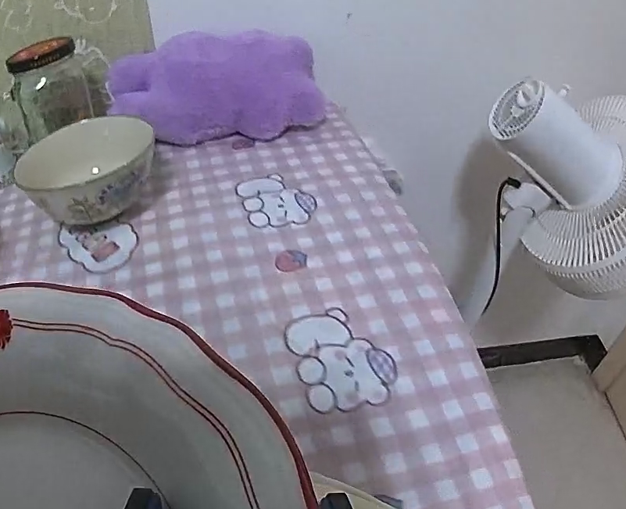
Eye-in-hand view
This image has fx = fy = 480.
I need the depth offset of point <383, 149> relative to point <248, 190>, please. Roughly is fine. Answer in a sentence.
From the viewpoint, point <383, 149> is farther than point <248, 190> by approximately 24 centimetres.
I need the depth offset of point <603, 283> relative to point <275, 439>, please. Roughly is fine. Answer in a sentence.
From the viewpoint, point <603, 283> is farther than point <275, 439> by approximately 40 centimetres.
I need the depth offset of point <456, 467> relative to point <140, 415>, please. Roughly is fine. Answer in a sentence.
From the viewpoint, point <456, 467> is farther than point <140, 415> by approximately 14 centimetres.
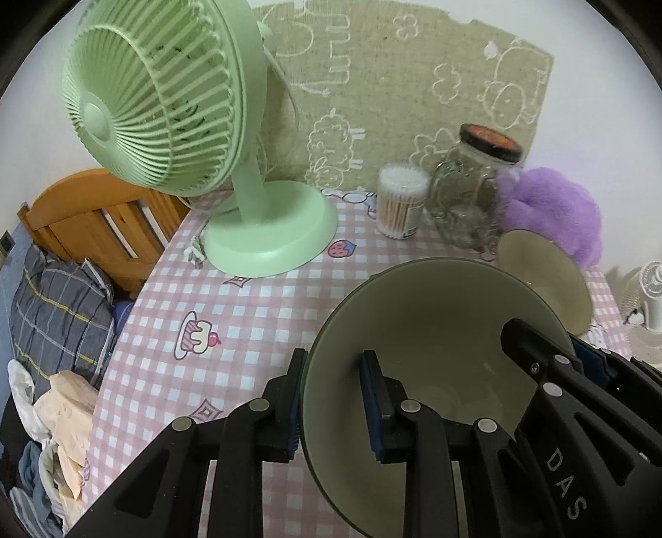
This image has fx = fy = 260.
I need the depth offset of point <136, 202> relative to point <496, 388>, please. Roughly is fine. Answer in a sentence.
From the viewpoint, point <136, 202> is farther than point <496, 388> by approximately 29 centimetres.
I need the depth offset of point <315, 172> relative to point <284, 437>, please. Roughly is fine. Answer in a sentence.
From the viewpoint, point <315, 172> is farther than point <284, 437> by approximately 30 centimetres.
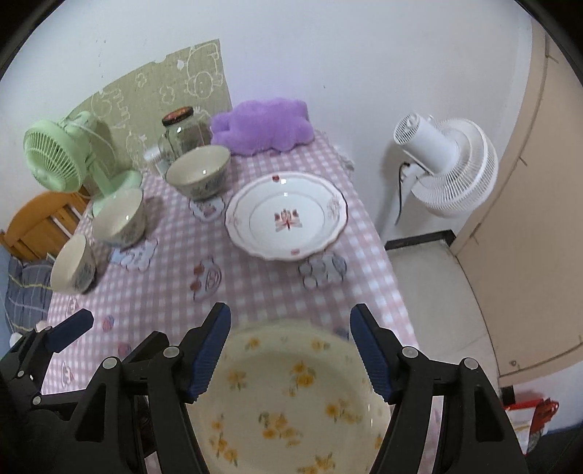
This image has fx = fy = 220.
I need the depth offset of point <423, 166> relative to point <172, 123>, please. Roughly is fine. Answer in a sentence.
From the viewpoint, point <423, 166> is farther than point <172, 123> by approximately 10 centimetres.
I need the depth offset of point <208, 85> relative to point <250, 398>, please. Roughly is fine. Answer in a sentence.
From the viewpoint, point <208, 85> is farther than point <250, 398> by approximately 20 centimetres.
